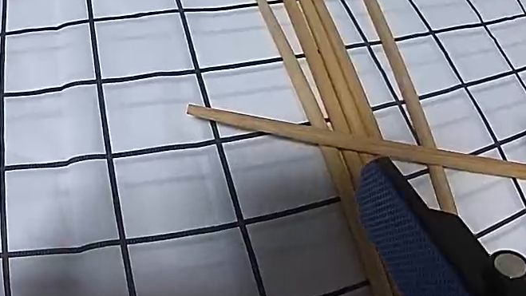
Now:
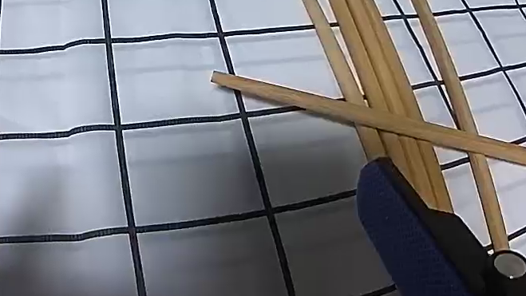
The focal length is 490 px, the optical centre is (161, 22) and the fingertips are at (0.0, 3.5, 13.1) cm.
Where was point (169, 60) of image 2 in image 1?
[153, 95]
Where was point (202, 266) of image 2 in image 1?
[185, 270]
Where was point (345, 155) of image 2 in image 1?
[309, 172]
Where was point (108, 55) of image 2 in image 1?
[99, 94]
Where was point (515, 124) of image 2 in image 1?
[475, 136]
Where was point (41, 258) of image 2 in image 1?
[45, 268]
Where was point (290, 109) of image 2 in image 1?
[259, 134]
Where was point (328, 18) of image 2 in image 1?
[295, 50]
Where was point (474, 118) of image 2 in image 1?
[433, 133]
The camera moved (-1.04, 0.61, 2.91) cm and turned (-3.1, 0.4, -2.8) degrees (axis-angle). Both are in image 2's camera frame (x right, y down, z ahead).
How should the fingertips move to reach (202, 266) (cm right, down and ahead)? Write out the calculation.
Match in image 1: (185, 270)
Lens distortion: too large to triangulate
Estimated depth ≈ 14.2 cm
Right of the camera ≈ 1.3 cm
Down from the camera ≈ 7.8 cm
From the fingertips = (right, down, depth) - fingertips = (1.3, 7.8, 14.2) - (0.0, 3.5, 13.1) = (1.3, 4.3, 1.1) cm
Between the fingers? no
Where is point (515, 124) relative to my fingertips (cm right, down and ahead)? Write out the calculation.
Match in image 1: (475, 136)
Lens distortion: too large to triangulate
Estimated depth ≈ 18.2 cm
Right of the camera ≈ 16.5 cm
Down from the camera ≈ 4.8 cm
From the fingertips = (right, down, depth) - fingertips = (16.5, 4.8, 18.2) - (0.0, 3.5, 13.1) = (16.5, 1.3, 5.1) cm
Between the fingers? no
